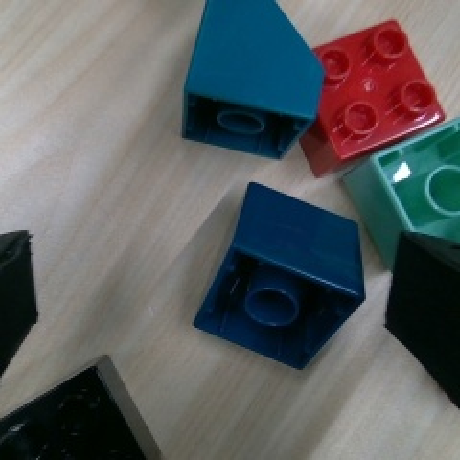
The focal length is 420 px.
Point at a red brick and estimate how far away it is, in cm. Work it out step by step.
Location: (370, 91)
Edge pixels: (332, 42), (380, 146)
Apparent size = √((380 − 332)² + (146 − 42)²) = 115 px
Physical size ≈ 3.0 cm
Distance = focal length × physical size ÷ apparent size = 420 × 3.0 ÷ 115 = 11.0 cm
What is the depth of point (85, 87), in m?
0.131
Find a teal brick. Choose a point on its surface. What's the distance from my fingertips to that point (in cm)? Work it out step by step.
Where the fingertips would meet: at (211, 257), depth ≈ 11.4 cm
Teal brick: at (250, 77), depth ≈ 9.8 cm
Forward = object depth − fingertip depth = 9.8 − 11.4 = -1.6 cm
Right of the fingertips ≈ 0.8 cm
Down from the fingertips ≈ -4.4 cm
Straight-line distance = √(forward² + right² + down²) = √((-1.6)² + 0.8² + (-4.4)²) = 4.7 cm
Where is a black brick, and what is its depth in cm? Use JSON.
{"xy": [77, 411], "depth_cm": 9.7}
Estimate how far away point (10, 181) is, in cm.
12.7
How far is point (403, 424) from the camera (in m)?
0.117
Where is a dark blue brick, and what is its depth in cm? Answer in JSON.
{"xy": [284, 278], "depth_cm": 10.0}
